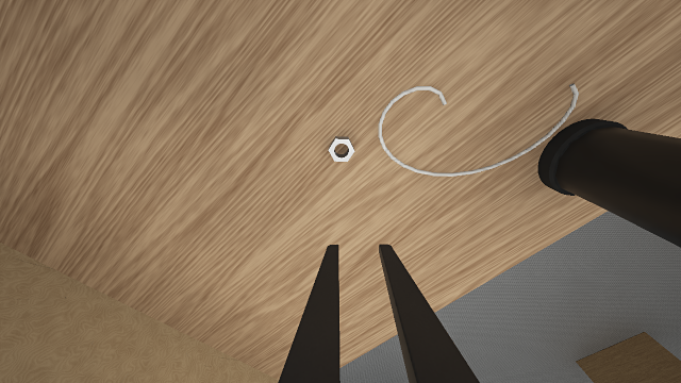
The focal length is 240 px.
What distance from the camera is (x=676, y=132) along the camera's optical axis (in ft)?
0.919

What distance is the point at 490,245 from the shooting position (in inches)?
13.59

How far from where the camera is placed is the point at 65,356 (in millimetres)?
298

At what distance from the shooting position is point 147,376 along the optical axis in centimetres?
34.2

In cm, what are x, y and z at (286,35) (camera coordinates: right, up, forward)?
(-5.2, 15.1, 22.8)

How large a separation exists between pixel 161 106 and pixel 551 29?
0.406 metres

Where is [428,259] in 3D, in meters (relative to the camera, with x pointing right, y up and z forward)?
(0.131, -0.101, 0.353)

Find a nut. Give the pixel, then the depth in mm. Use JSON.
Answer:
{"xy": [344, 155], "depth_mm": 273}

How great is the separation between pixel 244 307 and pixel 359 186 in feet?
0.926

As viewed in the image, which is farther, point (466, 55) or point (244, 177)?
point (244, 177)

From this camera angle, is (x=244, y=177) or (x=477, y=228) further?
(x=477, y=228)

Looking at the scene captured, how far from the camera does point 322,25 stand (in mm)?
225

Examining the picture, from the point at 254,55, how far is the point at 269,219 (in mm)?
191

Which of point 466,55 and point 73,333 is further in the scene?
point 73,333

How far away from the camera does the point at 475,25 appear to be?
0.229 meters

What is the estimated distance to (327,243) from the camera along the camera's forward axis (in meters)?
0.336

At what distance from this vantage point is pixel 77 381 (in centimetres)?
29.3

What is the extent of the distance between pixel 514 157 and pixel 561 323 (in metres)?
1.952
